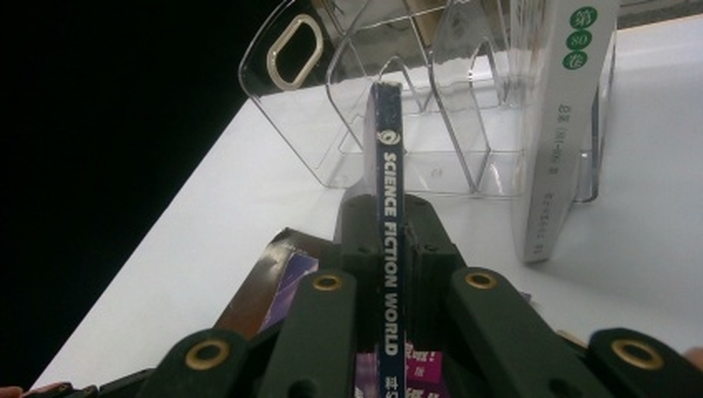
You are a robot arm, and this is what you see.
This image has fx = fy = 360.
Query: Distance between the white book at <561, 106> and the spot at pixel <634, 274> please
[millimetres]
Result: 127
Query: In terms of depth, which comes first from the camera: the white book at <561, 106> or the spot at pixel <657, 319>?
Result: white book at <561, 106>
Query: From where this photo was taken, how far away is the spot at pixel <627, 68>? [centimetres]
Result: 28.7
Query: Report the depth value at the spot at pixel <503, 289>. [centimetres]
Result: 7.1
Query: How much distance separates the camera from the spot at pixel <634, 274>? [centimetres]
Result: 19.8
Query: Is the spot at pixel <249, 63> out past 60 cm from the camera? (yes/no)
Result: No
